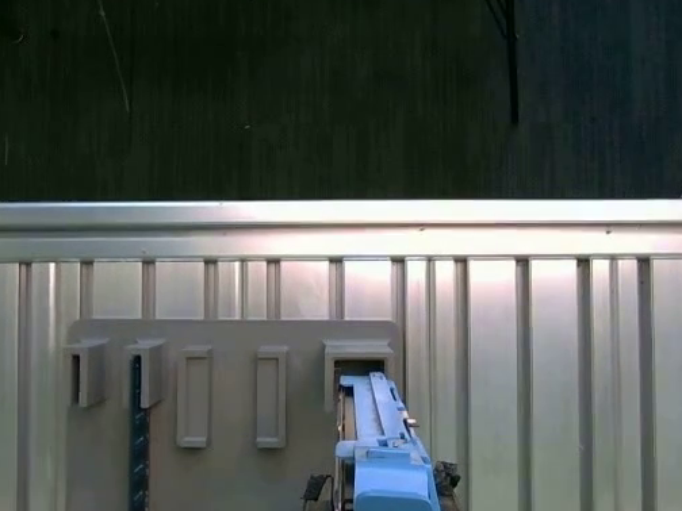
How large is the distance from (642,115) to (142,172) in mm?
1075

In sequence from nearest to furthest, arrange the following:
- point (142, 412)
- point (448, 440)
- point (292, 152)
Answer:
point (142, 412) < point (448, 440) < point (292, 152)

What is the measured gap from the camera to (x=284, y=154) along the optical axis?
3.737 ft

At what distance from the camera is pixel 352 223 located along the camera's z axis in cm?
34.1

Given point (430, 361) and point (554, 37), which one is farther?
point (554, 37)

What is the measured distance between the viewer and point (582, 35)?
1.155 m

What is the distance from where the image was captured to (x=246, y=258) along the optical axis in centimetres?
33.8

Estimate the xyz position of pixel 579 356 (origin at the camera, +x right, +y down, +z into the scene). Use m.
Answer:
(0.152, 0.064, 0.337)

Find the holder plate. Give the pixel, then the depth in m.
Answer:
[237,479], 0.321 m

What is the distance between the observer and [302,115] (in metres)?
1.144

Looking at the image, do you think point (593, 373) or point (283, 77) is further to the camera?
point (283, 77)

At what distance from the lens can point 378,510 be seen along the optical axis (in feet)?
0.411

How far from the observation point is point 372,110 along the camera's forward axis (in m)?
1.143

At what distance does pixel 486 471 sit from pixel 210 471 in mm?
171

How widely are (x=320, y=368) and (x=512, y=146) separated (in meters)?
0.941

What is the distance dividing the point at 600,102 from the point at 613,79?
0.197 feet

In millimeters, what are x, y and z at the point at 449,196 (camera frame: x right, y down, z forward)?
(229, -123, 1128)

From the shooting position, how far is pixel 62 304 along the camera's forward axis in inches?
13.16
